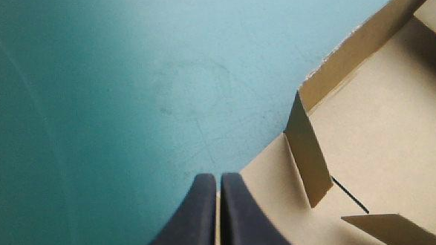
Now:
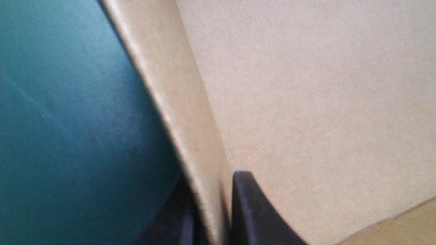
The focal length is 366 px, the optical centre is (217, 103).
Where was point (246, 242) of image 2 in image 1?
on the gripper
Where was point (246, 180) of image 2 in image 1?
on the gripper
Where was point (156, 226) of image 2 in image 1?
on the gripper
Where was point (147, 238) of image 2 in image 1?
on the gripper
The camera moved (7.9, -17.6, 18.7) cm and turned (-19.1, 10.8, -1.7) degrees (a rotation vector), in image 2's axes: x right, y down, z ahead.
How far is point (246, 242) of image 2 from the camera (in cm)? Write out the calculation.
Match in image 1: it moves with the camera, so can't triangulate
Estimated depth: about 8.0 cm
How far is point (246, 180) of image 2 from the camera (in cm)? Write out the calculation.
Match in image 1: it moves with the camera, so can't triangulate
Estimated depth: about 10.9 cm
